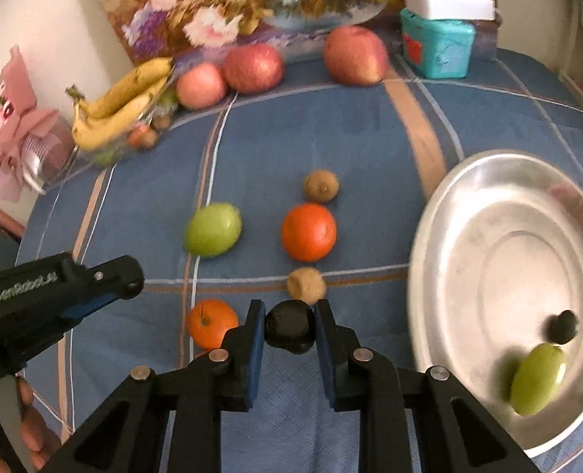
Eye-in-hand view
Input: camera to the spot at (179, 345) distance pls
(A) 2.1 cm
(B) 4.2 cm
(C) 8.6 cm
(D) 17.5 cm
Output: (D)
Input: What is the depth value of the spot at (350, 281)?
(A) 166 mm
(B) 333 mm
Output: (A)
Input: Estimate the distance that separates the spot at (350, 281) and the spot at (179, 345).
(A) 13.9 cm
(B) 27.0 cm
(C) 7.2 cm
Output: (A)
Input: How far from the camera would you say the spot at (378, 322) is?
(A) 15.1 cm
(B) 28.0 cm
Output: (A)
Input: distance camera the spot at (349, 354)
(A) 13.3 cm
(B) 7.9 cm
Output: (B)
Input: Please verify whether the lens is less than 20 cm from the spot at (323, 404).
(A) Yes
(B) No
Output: (A)
